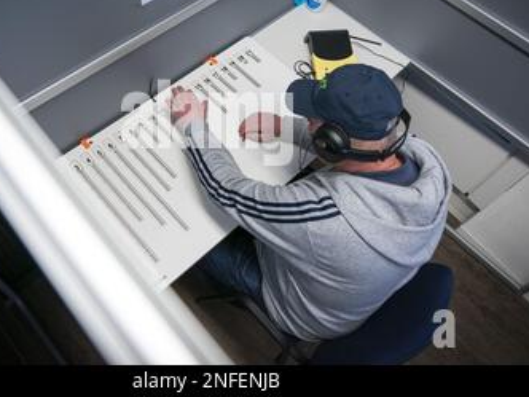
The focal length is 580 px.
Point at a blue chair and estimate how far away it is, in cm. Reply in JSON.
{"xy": [380, 330], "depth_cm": 135.9}
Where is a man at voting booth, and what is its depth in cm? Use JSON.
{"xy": [327, 208], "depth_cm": 126.8}
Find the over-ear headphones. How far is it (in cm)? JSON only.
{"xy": [343, 147], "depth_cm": 132.9}
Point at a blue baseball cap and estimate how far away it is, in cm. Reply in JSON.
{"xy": [349, 101], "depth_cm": 131.7}
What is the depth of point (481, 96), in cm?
177.9
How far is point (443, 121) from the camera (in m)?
2.000
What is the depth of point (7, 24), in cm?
116.3
